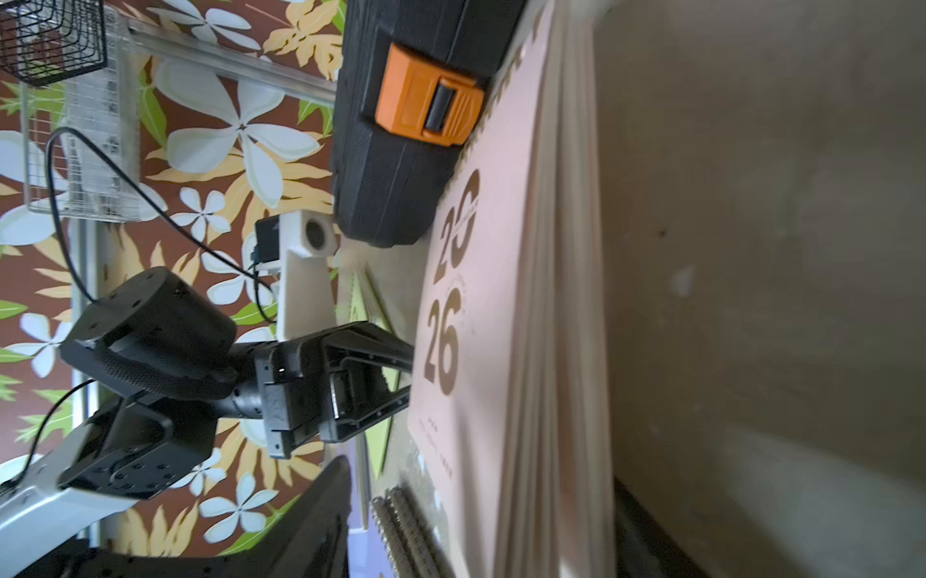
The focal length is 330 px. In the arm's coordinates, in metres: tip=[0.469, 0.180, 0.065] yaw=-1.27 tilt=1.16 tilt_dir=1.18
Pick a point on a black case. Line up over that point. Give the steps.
Black case: pixel (393, 171)
Going straight down, the gripper lands at: (586, 447)
Offset right in the image: about -0.099 m
Offset up in the image: about 0.134 m
Image right, in the arm's axes = (cos(yaw), sin(yaw)) = (cos(-1.27), sin(-1.27)) = (0.296, -0.955)
Image up, in the arm's axes = (-sin(yaw), cos(yaw)) = (0.955, 0.296)
Move = offset right * image right + offset up * image up = -0.099 * (0.296, -0.955) + 0.134 * (0.955, 0.296) = (0.099, 0.134) m
New position = tip + move = (0.469, 0.180) + (0.099, 0.134) = (0.568, 0.314) m
Distance to move = sqrt(0.099^2 + 0.134^2) = 0.167 m
Lined up to begin with (within 0.02 m)? 0.167 >= 0.02, so no
